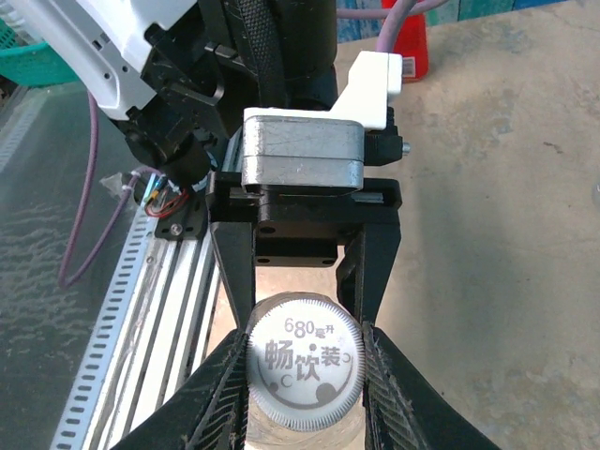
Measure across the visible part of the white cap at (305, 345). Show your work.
Real span ≈ 3.1 cm
Edges: (305, 293), (305, 430)
Apparent span = 430 - 293 = 137 px
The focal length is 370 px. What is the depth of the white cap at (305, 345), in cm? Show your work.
Depth = focal length · real span / apparent span = 370 · 3.1 / 137 = 8.4 cm
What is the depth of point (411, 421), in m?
0.055
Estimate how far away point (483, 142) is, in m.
0.423
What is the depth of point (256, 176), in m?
0.120
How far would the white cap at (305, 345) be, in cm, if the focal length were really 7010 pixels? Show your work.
Depth = focal length · real span / apparent span = 7010 · 3.1 / 137 = 158.6 cm
